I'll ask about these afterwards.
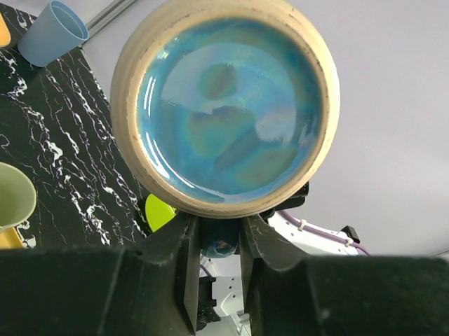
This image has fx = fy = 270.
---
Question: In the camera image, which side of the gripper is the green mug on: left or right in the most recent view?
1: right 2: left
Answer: 2

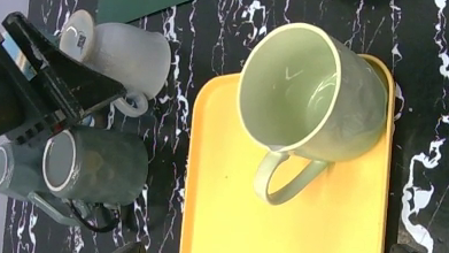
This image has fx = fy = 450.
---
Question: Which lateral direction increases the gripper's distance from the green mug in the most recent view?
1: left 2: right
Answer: 1

